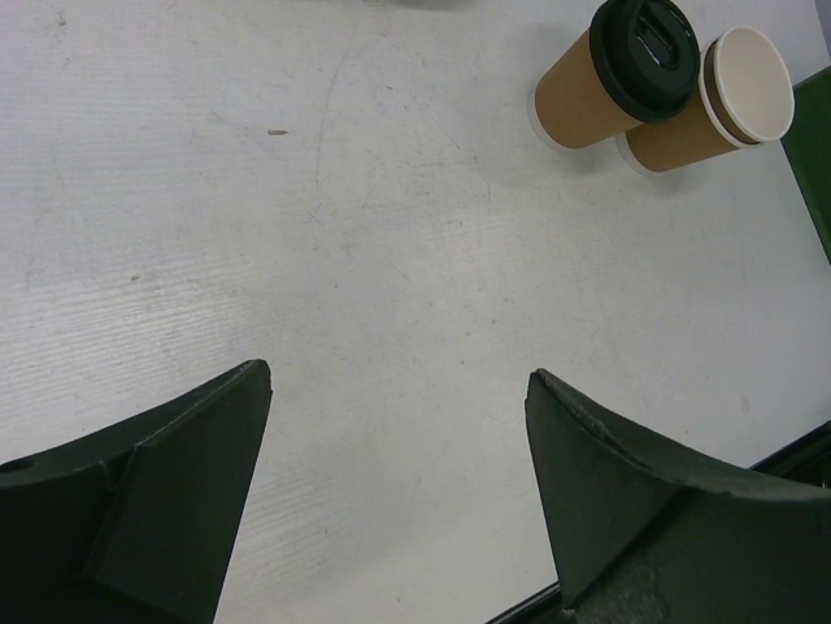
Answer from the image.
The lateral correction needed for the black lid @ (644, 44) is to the right.
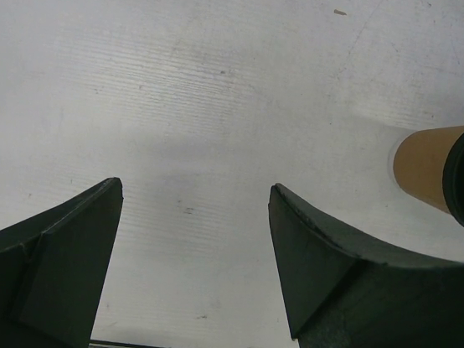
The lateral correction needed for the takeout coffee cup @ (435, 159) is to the right.
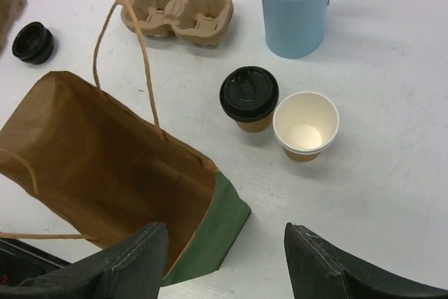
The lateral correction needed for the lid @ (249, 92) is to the right.
